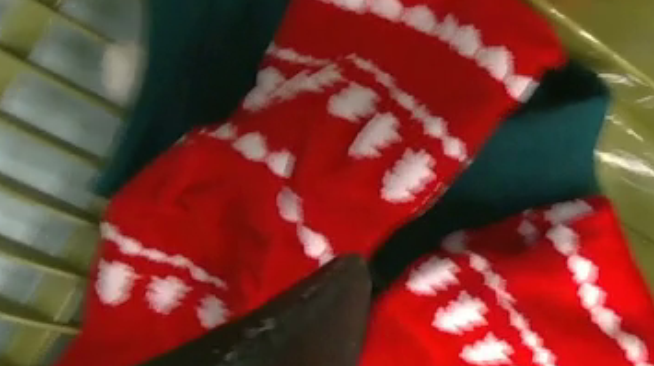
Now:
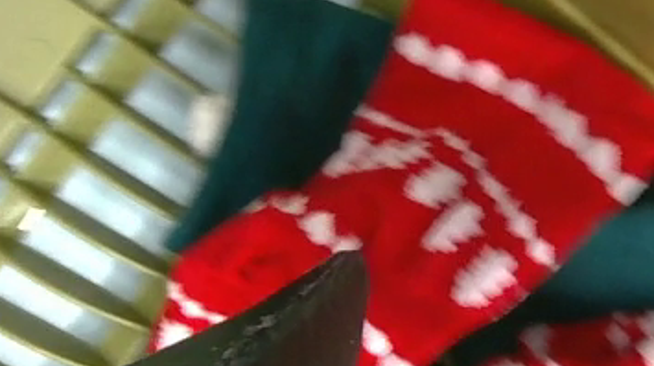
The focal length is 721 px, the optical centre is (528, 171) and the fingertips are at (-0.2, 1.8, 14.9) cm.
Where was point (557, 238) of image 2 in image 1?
[467, 134]
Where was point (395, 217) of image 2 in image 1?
[321, 132]
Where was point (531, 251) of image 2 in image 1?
[446, 148]
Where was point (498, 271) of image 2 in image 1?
[419, 169]
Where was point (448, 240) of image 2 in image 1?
[372, 147]
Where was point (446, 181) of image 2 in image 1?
[362, 98]
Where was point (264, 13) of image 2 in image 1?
out of view
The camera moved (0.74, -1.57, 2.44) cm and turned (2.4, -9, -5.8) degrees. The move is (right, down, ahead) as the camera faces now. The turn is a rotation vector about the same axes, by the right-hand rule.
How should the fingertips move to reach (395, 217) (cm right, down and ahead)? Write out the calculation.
Match in image 1: (321, 132)
Lens distortion: small
Corrected for the turn = (321, 132) rotated by (-2.4, 9, 5.8) degrees = (443, 149)
Disparity in y = 149 - 217 = -68 px
Pixels from centre = 149 - 171 = -22 px
Depth = (focal length · move down - pixels from centre · move ahead) / disparity = (721 · (-1.57) - (-22) · 2.44) / (-68) = (-1131.97 - (-53.68)) / (-68) = -1078.29 / (-68) = 15.9 cm
Right of the camera = (x - centre x) · depth / focal length = (395 - 528) · 15.9 / 721 = -2.9 cm
Down from the camera = (y - centre y) · depth / focal length = (217 - 171) · 15.9 / 721 = 1.0 cm
Offset = (right, down, depth) - fingertips = (-2.9, 1.0, 15.9) - (-0.2, 1.8, 14.9) = (-2.7, -0.8, 1.0) cm
Would closing now pinch that exact spot? maybe
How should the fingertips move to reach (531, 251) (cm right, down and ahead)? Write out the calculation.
Match in image 1: (446, 148)
Lens distortion: small
Corrected for the turn = (446, 148) rotated by (-2.4, 9, 5.8) degrees = (561, 176)
Disparity in y = 176 - 251 = -75 px
Pixels from centre = 176 - 171 = 5 px
Depth = (focal length · move down - pixels from centre · move ahead) / disparity = (721 · (-1.57) - 5 · 2.44) / (-75) = (-1131.97 - 12.2) / (-75) = -1144.17 / (-75) = 15.3 cm
Right of the camera = (x - centre x) · depth / focal length = (531 - 528) · 15.3 / 721 = 0.1 cm
Down from the camera = (y - centre y) · depth / focal length = (251 - 171) · 15.3 / 721 = 1.7 cm
Offset = (right, down, depth) - fingertips = (0.1, 1.7, 15.3) - (-0.2, 1.8, 14.9) = (0.3, -0.1, 0.4) cm
Would closing now pinch that exact spot? yes
